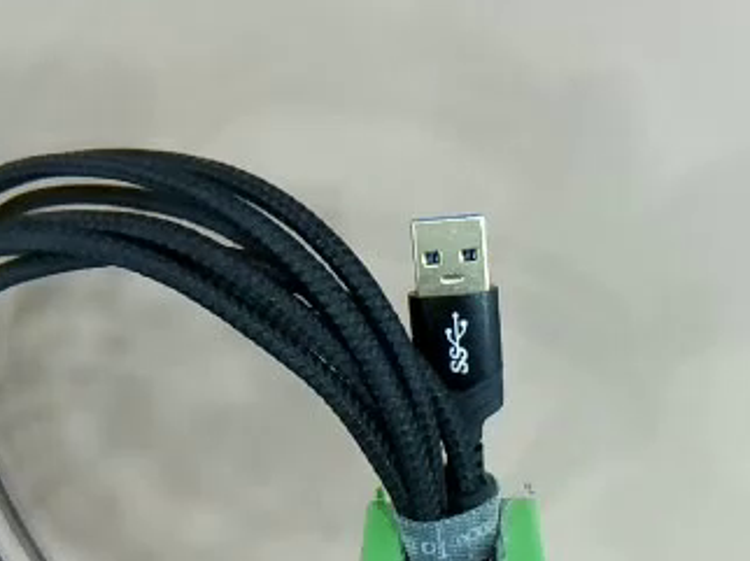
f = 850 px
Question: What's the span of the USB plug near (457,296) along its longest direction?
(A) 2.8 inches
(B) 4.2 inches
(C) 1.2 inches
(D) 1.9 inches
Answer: C

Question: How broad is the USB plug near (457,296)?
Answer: 0.5 inches

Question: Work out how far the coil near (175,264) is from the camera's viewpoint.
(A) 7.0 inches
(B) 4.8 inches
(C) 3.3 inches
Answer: B

